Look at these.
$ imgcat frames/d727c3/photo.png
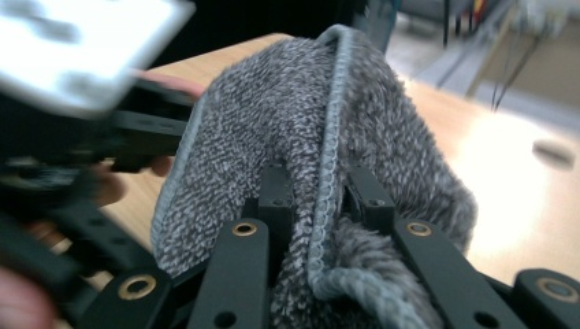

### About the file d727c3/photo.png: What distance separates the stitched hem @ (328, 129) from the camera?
approximately 3.5 in

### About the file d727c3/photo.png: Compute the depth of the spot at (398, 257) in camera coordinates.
approximately 2.6 in

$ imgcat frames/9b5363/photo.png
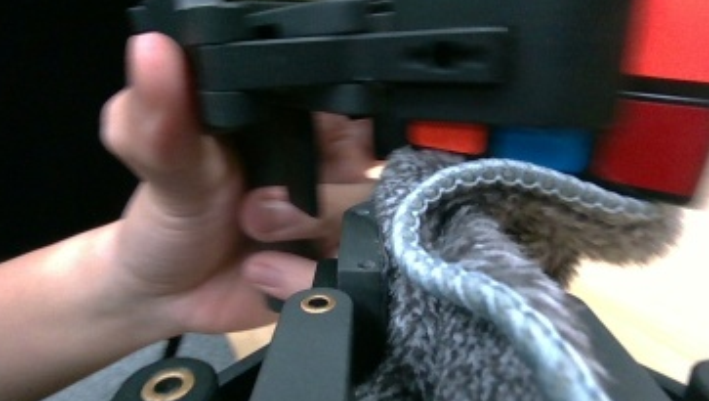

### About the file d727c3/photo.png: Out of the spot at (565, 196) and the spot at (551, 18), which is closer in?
the spot at (565, 196)

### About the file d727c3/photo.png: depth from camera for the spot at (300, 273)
approximately 2.8 in

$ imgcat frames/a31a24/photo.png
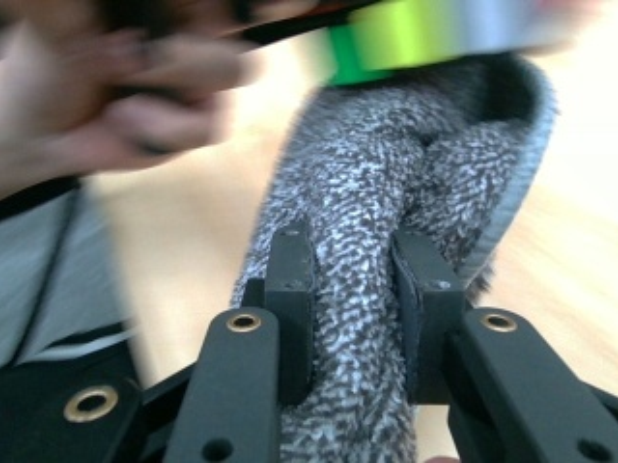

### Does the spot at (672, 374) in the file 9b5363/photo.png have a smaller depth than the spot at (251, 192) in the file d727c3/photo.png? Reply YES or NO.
NO

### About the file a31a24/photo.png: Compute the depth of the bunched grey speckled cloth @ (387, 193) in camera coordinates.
approximately 4.1 in

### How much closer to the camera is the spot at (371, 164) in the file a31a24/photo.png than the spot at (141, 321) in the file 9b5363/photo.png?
2.8 in

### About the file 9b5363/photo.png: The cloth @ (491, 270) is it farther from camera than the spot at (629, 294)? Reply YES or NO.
NO

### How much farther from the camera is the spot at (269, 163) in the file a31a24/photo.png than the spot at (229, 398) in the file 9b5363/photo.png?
9.6 in

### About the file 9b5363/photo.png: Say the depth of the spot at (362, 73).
approximately 3.0 in

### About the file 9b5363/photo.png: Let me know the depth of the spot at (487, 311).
approximately 2.5 in

